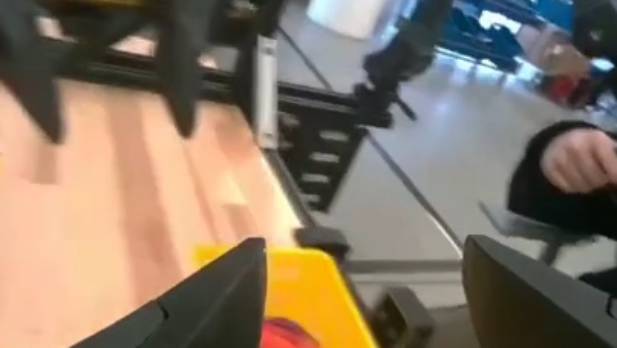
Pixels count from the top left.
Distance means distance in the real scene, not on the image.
1. dist the point at (461, 239) to the point at (400, 239)? Round it. Reply in plain English.
Measured point to point, the point at (461, 239) and the point at (400, 239) are 0.4 m apart.
2. When you look at this picture and think about how far things are from the camera, which would you say is nearer, the point at (430, 278) or the point at (202, 160)? Reply in plain English.
The nearer to the camera, of the point at (430, 278) and the point at (202, 160), is the point at (202, 160).
3. Which object has the greater depth, the point at (532, 22) or the point at (461, 239)? Reply in plain English.
Between the point at (532, 22) and the point at (461, 239), the object deeper in the scene is the point at (532, 22).
4. Find out if the point at (408, 322) is farther than 0.18 m from the camera
Reply YES or NO.
YES
5. Checking: how far is the point at (400, 239) from my camera right now? Round it. Reply in plain English.
From the viewpoint of this photo, the point at (400, 239) is 2.2 m away.
6. Tell me the distance between the camera and the point at (337, 19). Round it. Reply in plain English.
The depth of the point at (337, 19) is 4.5 m.
